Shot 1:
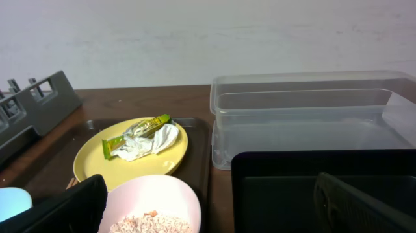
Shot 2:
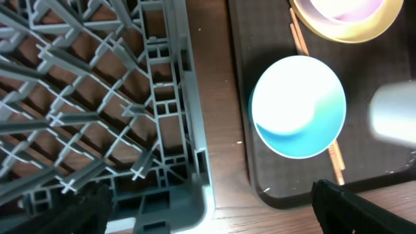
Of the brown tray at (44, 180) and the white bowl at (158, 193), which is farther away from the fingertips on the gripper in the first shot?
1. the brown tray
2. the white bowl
1
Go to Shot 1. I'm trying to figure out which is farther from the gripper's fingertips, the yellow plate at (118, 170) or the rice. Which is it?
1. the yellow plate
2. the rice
1
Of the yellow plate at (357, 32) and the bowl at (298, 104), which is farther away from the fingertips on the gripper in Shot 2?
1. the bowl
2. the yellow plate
2
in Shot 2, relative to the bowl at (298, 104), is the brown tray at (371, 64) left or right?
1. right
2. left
1
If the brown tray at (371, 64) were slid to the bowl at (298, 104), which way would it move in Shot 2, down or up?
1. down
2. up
1
